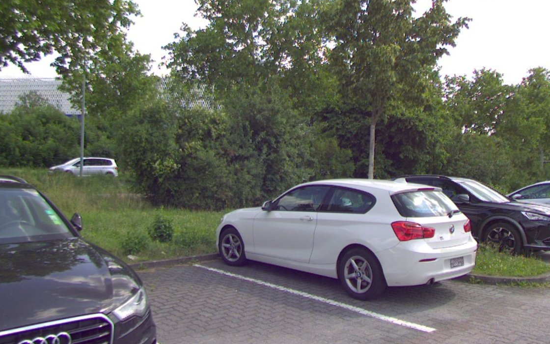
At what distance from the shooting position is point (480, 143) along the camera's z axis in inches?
1052

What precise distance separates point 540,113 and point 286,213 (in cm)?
5593

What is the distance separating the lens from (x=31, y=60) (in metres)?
22.7

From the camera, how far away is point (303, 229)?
22.1ft

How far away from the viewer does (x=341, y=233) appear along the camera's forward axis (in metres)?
6.23

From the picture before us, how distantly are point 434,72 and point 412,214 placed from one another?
32.4m

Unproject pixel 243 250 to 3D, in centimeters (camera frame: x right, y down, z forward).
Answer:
(-51, 123, 787)

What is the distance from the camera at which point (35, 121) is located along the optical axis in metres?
52.1

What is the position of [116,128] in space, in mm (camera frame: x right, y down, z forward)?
(-5038, -1321, 15424)

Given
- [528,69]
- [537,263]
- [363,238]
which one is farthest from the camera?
[528,69]

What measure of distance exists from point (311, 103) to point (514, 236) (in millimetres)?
16774

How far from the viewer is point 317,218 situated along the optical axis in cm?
658

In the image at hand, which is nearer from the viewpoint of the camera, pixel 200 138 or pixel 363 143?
pixel 200 138

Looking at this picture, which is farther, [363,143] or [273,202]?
[363,143]

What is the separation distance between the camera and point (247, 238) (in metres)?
7.67

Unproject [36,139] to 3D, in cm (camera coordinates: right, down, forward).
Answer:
(-2405, -311, 4897)

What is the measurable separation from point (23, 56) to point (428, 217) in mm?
22551

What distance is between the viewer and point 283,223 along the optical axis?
23.1ft

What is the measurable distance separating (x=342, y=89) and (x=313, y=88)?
16.0 metres

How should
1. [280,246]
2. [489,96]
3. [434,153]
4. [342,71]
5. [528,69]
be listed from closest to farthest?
[280,246] < [342,71] < [434,153] < [489,96] < [528,69]

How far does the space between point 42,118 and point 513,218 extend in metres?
53.1

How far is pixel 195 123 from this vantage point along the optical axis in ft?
49.6

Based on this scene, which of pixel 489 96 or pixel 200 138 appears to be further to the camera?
pixel 489 96
